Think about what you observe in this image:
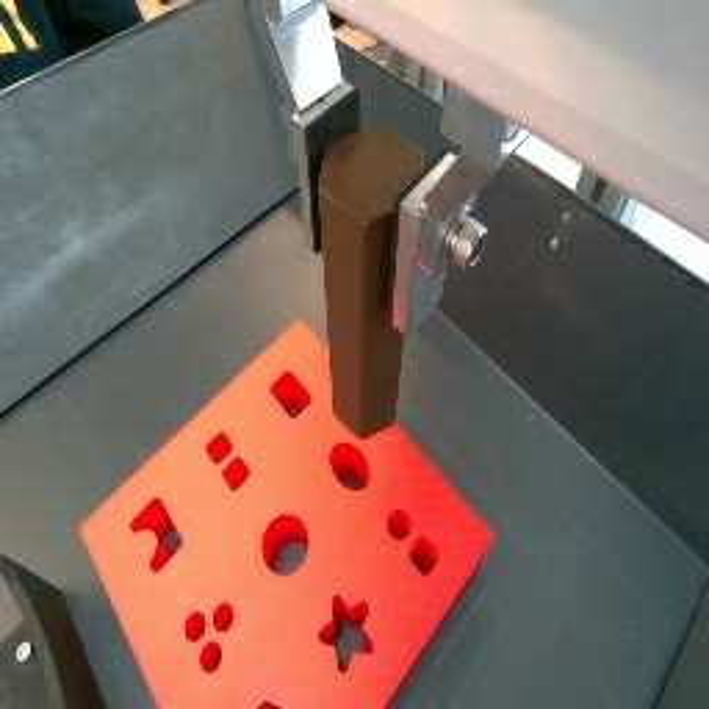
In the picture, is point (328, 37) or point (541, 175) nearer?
point (328, 37)

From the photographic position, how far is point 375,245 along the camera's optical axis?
127mm

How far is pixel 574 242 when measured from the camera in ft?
1.15

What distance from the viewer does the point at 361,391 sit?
17.4cm

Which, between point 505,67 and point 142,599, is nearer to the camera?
point 505,67

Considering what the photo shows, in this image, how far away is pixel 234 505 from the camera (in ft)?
1.13

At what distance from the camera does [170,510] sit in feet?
1.13

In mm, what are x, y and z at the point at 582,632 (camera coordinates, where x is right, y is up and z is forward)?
(188, -167, 341)

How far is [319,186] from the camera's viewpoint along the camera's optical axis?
0.13 metres

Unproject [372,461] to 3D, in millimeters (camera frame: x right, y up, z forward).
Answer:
(21, -66, 358)

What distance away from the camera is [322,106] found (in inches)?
5.19

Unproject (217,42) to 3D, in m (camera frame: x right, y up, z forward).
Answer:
(-0.162, 0.293, 0.537)

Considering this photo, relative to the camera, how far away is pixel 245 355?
471mm

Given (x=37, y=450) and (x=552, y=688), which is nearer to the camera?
(x=552, y=688)

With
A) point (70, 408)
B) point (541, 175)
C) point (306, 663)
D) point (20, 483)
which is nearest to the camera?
point (306, 663)

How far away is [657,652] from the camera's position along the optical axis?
33.4 centimetres

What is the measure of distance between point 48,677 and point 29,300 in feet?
0.97

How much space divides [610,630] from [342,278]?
13.58 inches

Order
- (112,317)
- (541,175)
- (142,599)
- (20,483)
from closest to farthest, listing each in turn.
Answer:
1. (142,599)
2. (541,175)
3. (20,483)
4. (112,317)

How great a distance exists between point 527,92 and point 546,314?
14.05 inches

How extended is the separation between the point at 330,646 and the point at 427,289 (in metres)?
0.24

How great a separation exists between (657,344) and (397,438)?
0.683 feet

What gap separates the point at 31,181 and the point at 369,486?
1.378ft
